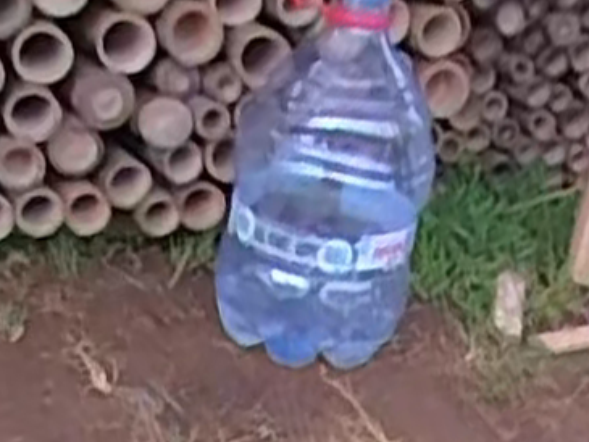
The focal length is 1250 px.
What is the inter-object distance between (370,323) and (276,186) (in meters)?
0.220

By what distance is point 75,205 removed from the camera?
69.71 inches

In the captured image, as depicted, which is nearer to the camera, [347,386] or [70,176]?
[347,386]

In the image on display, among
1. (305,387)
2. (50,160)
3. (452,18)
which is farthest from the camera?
(452,18)

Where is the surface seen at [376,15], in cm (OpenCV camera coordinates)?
(10.7, -26.8, 163.6)

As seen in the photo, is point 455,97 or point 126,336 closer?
point 126,336

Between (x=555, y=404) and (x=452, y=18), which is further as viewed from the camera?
(x=452, y=18)

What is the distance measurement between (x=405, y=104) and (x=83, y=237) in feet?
1.721

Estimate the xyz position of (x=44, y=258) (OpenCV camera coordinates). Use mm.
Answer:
(-350, 53, 1737)

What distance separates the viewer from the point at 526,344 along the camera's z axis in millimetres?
1791

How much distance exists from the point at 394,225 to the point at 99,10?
54.3 cm

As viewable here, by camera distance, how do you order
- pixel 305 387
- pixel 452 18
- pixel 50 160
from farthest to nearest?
pixel 452 18, pixel 50 160, pixel 305 387

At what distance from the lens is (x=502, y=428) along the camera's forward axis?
61.58 inches

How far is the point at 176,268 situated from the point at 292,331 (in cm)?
23.8

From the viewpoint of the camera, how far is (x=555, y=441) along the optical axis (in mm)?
1560

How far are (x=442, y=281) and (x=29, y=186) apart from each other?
63.2cm

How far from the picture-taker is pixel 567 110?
7.812 ft

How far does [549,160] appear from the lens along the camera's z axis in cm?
234.6

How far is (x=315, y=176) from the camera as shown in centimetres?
164.8

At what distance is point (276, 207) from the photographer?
1665 mm

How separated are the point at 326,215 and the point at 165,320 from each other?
0.261 m

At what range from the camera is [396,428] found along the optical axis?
1517 mm

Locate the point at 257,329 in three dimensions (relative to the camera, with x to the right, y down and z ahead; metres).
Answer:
(-0.051, 0.148, 1.692)
